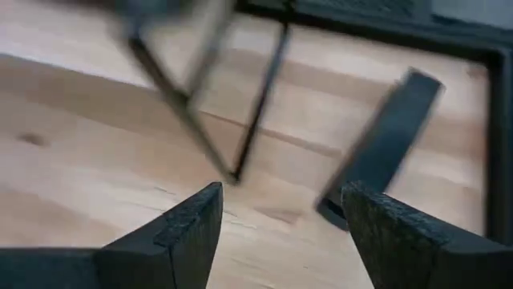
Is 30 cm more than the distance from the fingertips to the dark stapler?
yep
